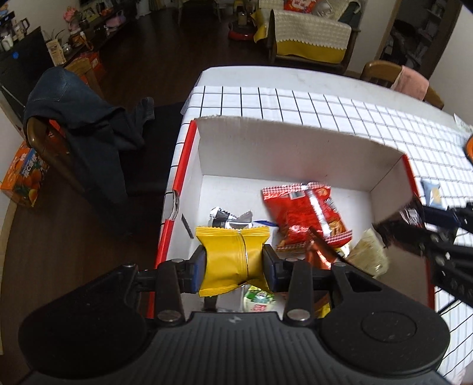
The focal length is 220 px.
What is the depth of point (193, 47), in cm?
189.7
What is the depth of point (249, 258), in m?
0.130
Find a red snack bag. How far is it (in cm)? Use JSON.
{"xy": [299, 206], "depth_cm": 26.8}
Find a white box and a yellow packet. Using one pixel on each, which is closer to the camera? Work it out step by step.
White box: pixel (230, 158), depth ≈ 27.5 cm
Yellow packet: pixel (233, 251), depth ≈ 13.0 cm
Depths: 13.0 < 27.5
Answer: yellow packet
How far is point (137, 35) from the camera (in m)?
2.188
